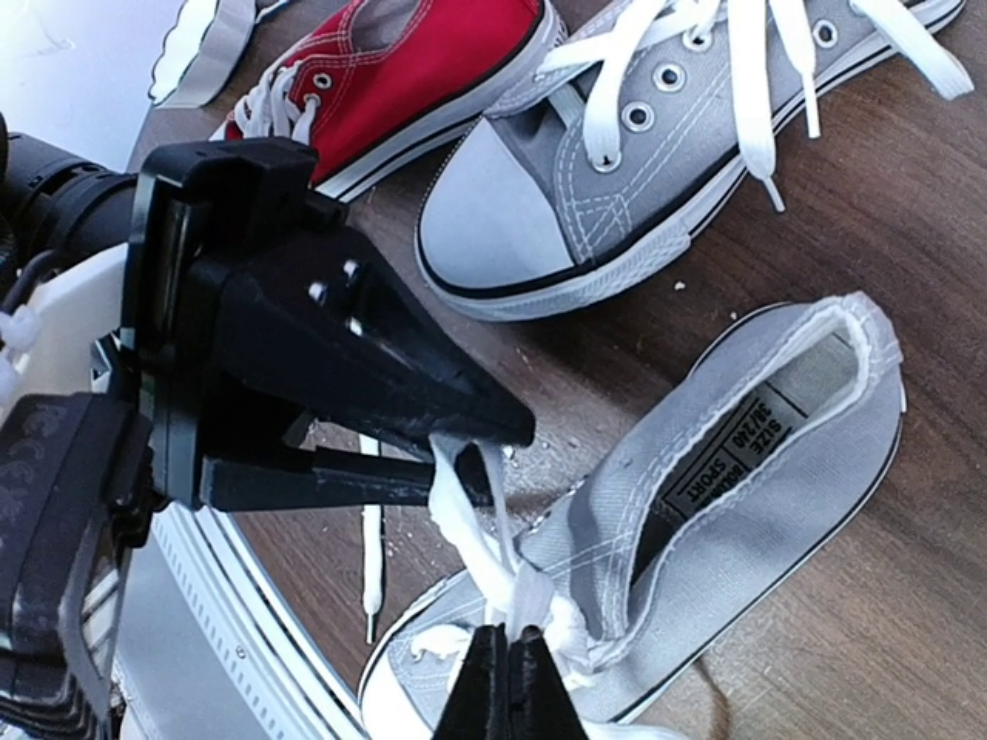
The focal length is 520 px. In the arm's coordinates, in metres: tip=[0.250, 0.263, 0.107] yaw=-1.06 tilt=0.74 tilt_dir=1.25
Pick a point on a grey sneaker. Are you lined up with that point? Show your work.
Grey sneaker: pixel (591, 176)
Going straight down, the gripper lands at: (565, 608)
Offset right in the picture ≈ 0.002 m
Offset up in the picture ≈ 0.114 m
Picture right, in the arm's axes = (cos(yaw), sin(yaw)) = (cos(-1.06), sin(-1.06)) = (0.489, -0.872)
Picture up, in the arm's axes = (-sin(yaw), cos(yaw)) = (0.872, 0.489)
Move = offset right × picture right + offset up × picture up = 0.002 × (0.489, -0.872) + 0.114 × (0.872, 0.489) = (0.100, 0.054) m
Target = tip + move = (0.250, 0.263) + (0.100, 0.054) = (0.350, 0.317) m
Length of the move = √(0.100² + 0.054²) = 0.114 m
Lined up (within 0.02 m)? 0.114 ≥ 0.02, so no
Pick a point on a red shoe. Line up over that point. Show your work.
Red shoe: pixel (392, 77)
Going straight down, the gripper lands at: (565, 608)
Offset right in the picture ≈ -0.083 m
Offset up in the picture ≈ 0.189 m
Picture right, in the arm's axes = (cos(yaw), sin(yaw)) = (cos(-1.06), sin(-1.06)) = (0.489, -0.872)
Picture up, in the arm's axes = (-sin(yaw), cos(yaw)) = (0.872, 0.489)
Move = offset right × picture right + offset up × picture up = -0.083 × (0.489, -0.872) + 0.189 × (0.872, 0.489) = (0.124, 0.165) m
Target = tip + move = (0.250, 0.263) + (0.124, 0.165) = (0.374, 0.428) m
Length of the move = √(0.124² + 0.165²) = 0.206 m
Lined up already (within 0.02 m)? 0.206 ≥ 0.02, so no
